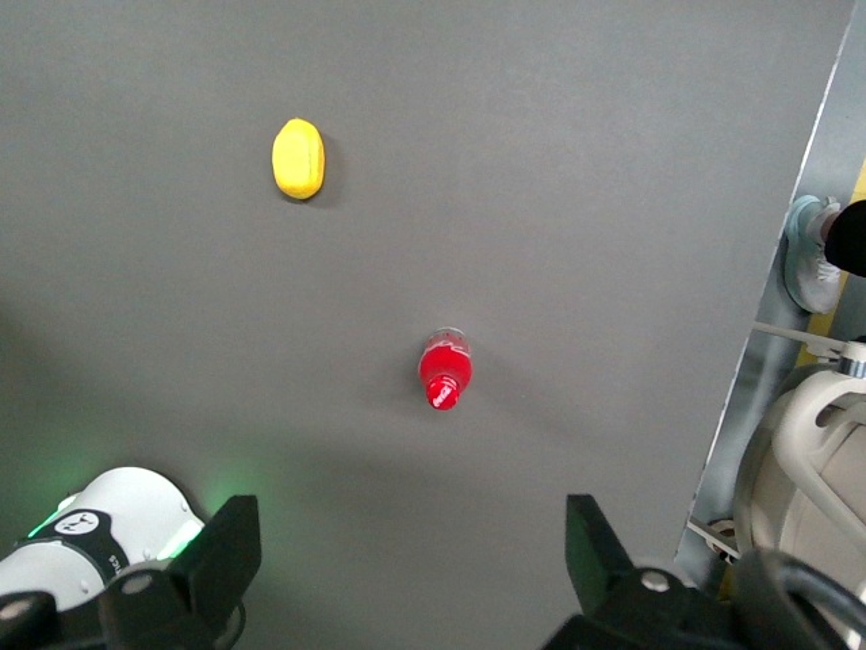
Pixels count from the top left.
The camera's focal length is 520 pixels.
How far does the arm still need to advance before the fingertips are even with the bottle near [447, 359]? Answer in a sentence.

To be level with the bottle near [447, 359], the gripper must still advance 32.9 centimetres.

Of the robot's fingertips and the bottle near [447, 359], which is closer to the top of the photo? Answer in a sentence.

The bottle near [447, 359] is closer to the top edge than the robot's fingertips.

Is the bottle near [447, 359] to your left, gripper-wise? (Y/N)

N

